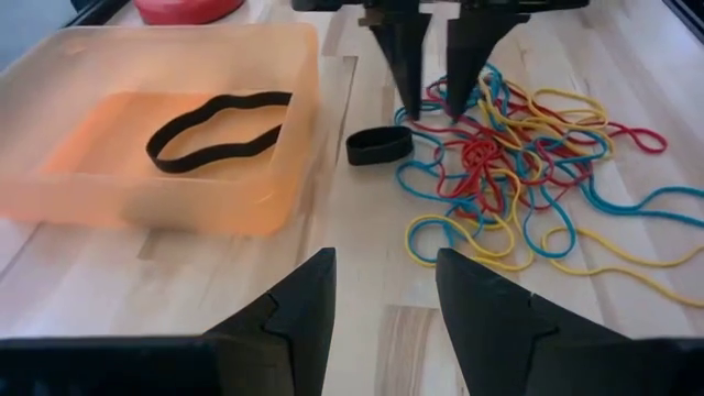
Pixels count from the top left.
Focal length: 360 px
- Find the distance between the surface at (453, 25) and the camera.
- Approximately 24.6 centimetres.
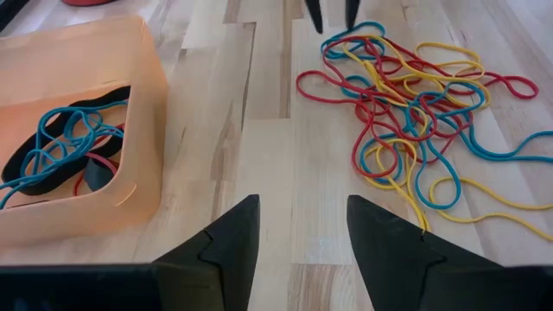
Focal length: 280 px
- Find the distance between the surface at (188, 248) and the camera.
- Approximately 6.4 centimetres.
